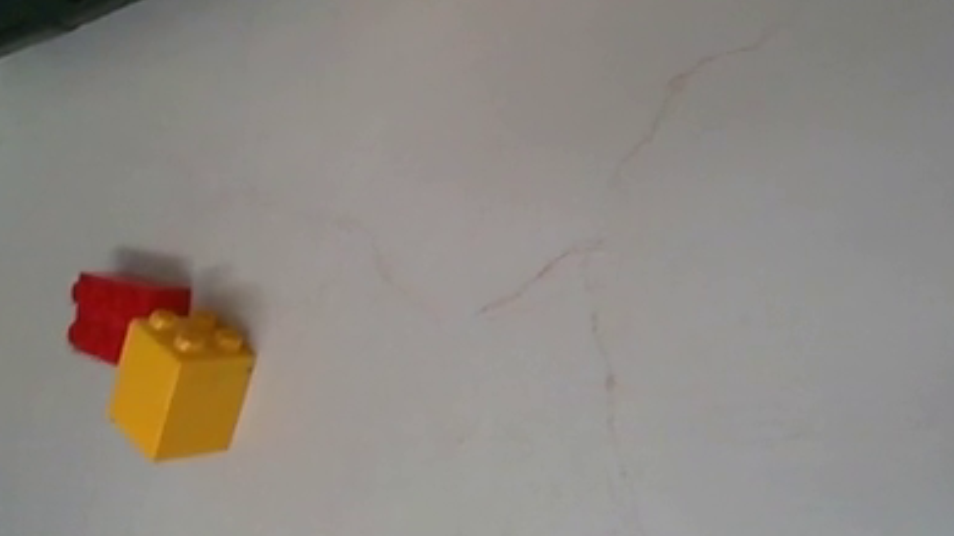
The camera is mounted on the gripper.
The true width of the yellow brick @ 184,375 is 4.3 centimeters.
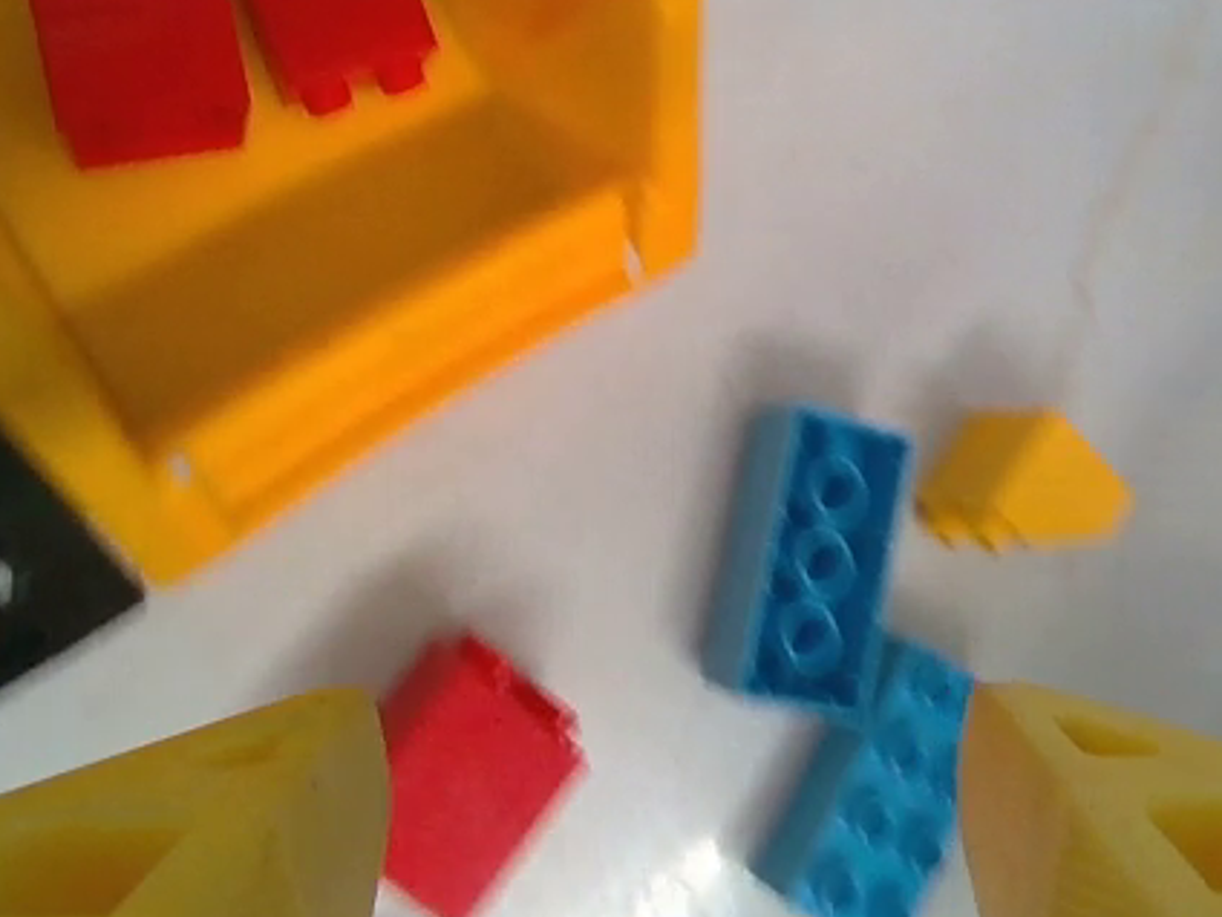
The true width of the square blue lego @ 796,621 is 3.6 centimeters.
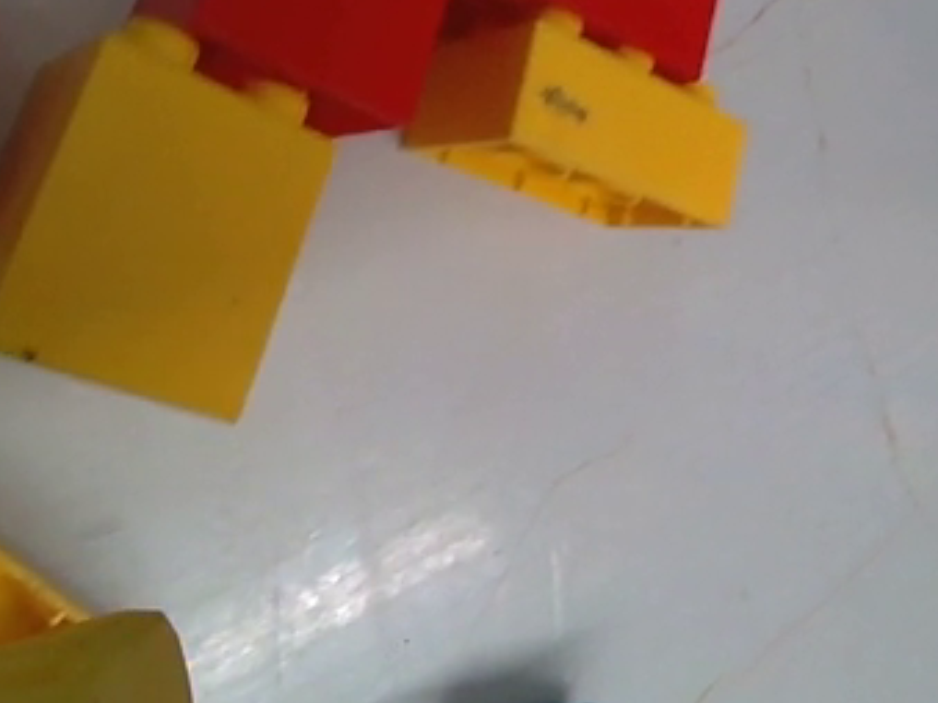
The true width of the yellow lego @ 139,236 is 3.7 centimeters.
